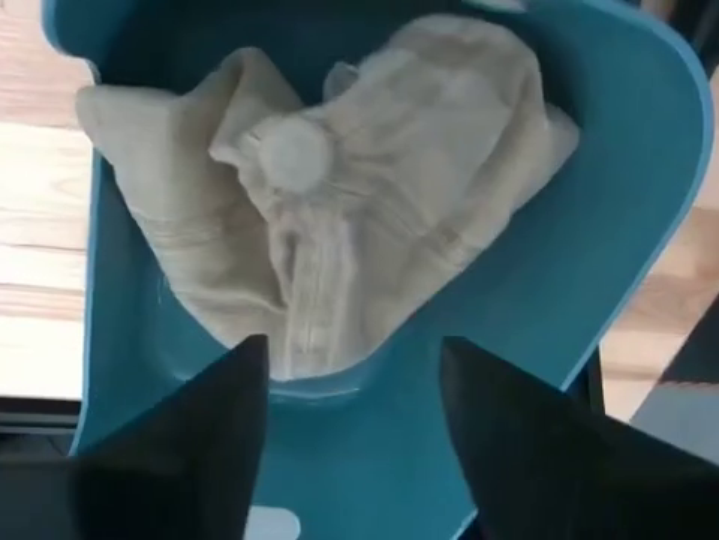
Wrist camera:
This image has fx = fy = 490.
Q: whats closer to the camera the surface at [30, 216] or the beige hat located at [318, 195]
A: beige hat located at [318, 195]
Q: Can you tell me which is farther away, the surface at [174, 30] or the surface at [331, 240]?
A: surface at [174, 30]
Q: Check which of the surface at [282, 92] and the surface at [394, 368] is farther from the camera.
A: surface at [394, 368]
